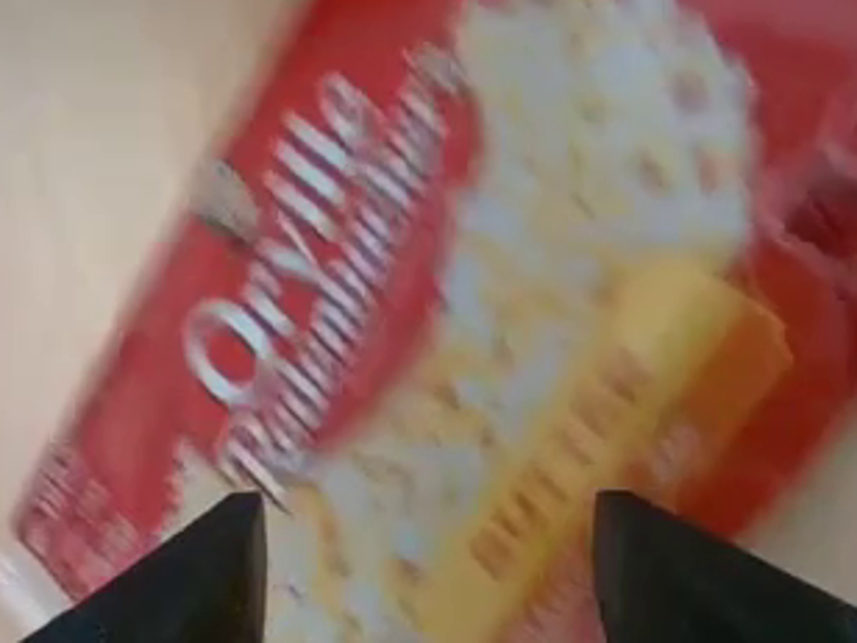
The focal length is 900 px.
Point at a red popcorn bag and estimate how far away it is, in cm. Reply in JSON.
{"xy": [669, 104], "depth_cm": 11.3}
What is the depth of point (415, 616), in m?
0.13
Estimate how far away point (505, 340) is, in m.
0.12
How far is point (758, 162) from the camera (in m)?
0.11
